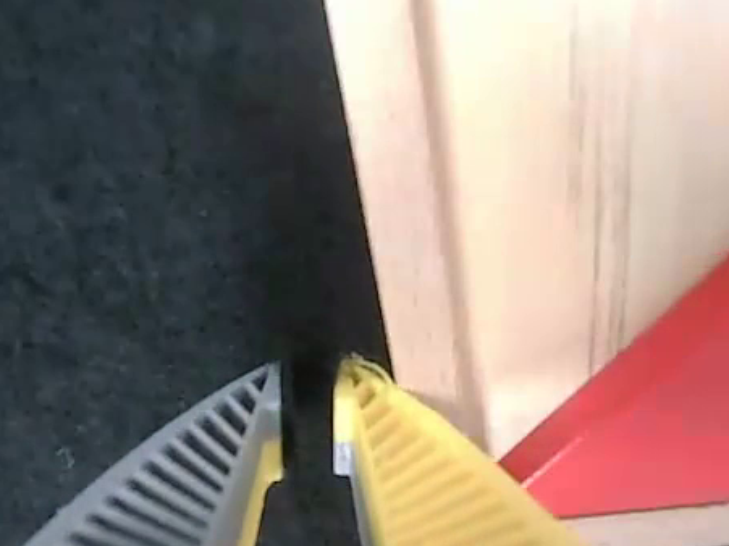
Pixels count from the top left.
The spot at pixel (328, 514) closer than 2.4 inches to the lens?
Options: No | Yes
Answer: No
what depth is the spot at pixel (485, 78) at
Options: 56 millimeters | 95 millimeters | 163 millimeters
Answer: 95 millimeters
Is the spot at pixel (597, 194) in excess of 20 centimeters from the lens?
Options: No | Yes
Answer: No
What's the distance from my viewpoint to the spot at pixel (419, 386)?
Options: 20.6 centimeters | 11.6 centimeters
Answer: 11.6 centimeters
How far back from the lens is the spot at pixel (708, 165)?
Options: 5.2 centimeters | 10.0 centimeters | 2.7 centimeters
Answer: 10.0 centimeters
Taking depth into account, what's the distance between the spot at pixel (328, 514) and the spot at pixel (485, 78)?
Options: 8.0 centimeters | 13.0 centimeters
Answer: 8.0 centimeters
